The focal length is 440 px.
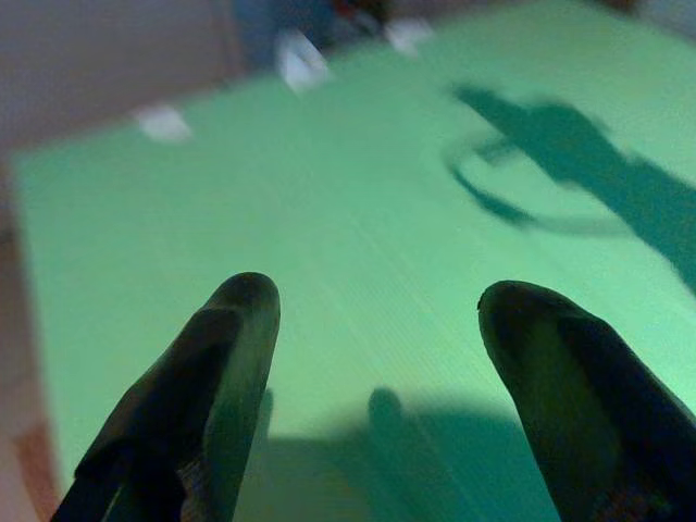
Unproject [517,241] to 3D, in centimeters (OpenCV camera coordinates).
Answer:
(10.1, -1.4, 27.1)

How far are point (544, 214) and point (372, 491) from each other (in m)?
0.20

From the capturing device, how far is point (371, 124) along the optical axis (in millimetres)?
338

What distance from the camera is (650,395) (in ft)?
0.20

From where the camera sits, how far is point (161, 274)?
10.30 inches

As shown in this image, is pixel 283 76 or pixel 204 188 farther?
pixel 283 76

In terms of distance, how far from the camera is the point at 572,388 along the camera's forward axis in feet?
0.23

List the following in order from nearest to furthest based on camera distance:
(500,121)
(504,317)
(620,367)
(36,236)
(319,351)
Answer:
(620,367)
(504,317)
(319,351)
(36,236)
(500,121)

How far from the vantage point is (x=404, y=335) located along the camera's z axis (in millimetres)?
235

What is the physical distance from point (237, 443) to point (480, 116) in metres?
0.33

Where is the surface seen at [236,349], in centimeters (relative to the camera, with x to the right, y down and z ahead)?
(-1.9, 1.4, 7.1)

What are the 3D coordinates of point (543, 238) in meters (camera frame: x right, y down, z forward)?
(0.118, -0.016, 0.272)

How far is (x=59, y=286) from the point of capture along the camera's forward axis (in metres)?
0.26

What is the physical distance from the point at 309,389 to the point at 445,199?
0.498ft

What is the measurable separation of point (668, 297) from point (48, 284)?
0.36m

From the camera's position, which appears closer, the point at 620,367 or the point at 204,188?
the point at 620,367

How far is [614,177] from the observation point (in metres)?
0.30

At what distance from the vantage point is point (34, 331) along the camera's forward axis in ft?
0.80

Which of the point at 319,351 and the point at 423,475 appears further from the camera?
the point at 319,351

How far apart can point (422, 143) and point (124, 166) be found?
0.22 meters

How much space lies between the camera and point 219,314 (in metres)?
0.08

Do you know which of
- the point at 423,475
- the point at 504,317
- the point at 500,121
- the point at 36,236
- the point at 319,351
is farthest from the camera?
the point at 500,121

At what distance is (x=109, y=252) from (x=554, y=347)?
10.74 inches
